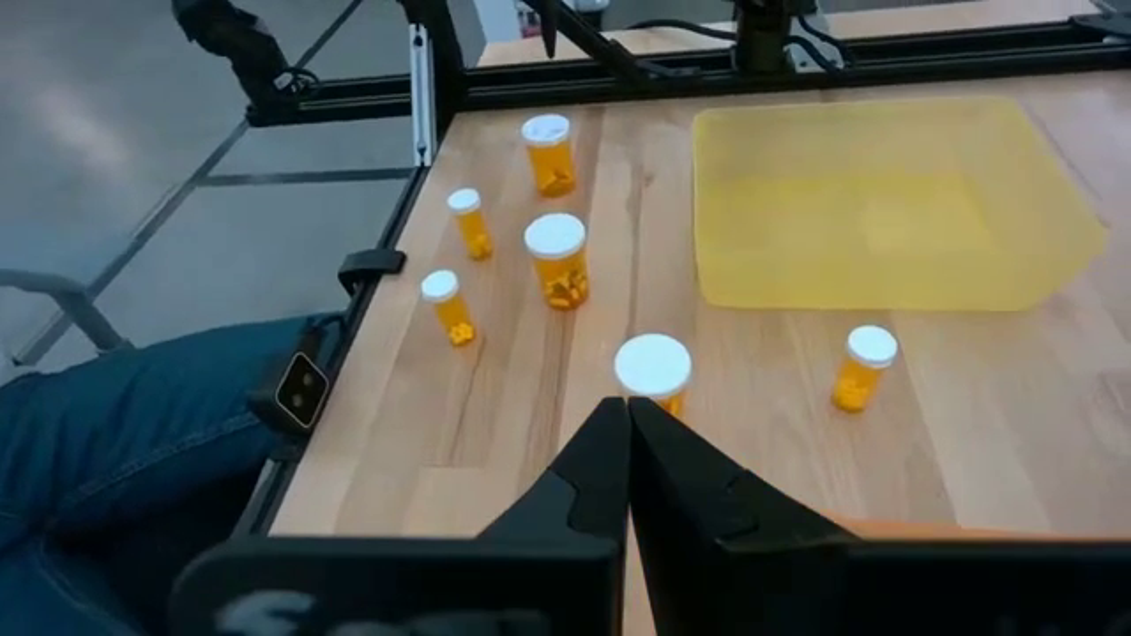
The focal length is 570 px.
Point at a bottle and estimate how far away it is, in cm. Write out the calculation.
Pixel: (555, 232)
Opposite edges: (547, 214), (579, 304)
Apparent size = √((579 - 547)² + (304 - 214)²) = 96 px
Physical size ≈ 7.5 cm
Distance = focal length · physical size / apparent size = 570 · 7.5 / 96 = 44.5 cm
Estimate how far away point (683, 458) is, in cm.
7.8
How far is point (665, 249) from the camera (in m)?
0.493
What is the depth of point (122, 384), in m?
0.679
